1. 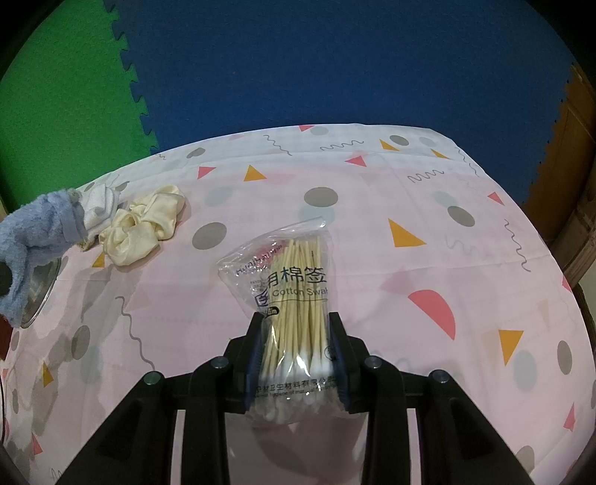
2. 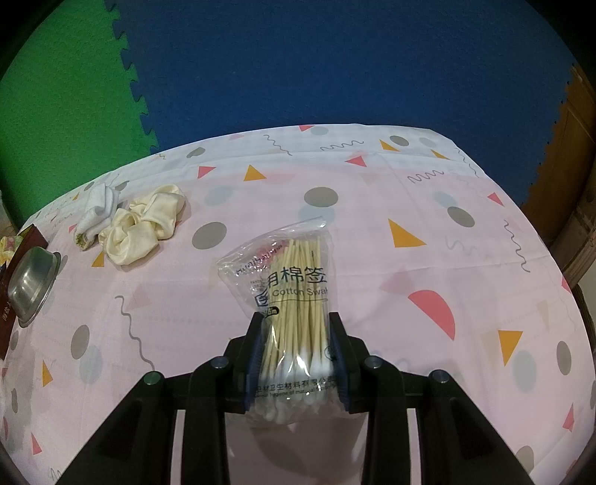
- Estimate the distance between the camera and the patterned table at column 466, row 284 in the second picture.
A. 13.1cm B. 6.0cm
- A
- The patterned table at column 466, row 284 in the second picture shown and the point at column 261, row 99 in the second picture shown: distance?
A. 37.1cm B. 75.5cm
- A
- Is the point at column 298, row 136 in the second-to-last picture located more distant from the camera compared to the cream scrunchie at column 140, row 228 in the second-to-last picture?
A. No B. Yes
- B
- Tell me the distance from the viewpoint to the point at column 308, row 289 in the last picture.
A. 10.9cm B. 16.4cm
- A
